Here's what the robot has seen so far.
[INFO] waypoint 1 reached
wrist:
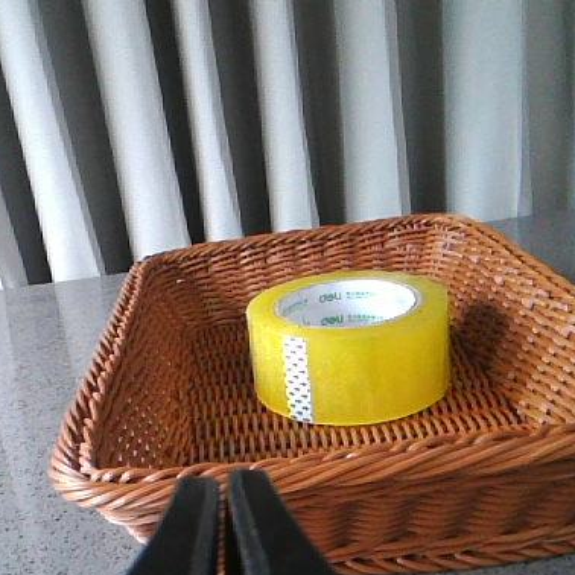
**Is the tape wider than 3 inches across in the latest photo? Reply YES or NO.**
YES

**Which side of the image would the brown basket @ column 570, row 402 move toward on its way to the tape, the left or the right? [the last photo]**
left

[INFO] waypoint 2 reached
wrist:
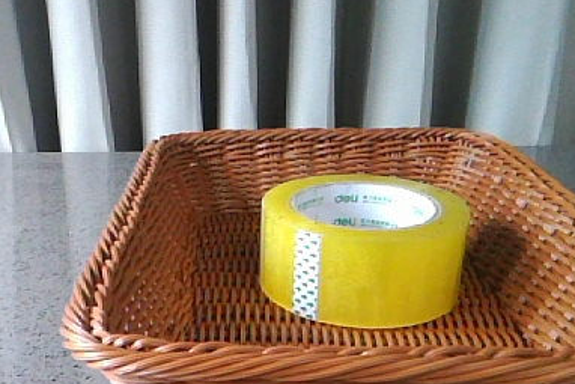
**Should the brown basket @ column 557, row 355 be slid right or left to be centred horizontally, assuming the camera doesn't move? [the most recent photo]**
left

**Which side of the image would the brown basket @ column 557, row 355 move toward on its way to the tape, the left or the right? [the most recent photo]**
left

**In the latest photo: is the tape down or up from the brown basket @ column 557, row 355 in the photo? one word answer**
up

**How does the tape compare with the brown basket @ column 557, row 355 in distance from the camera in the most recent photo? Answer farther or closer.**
farther

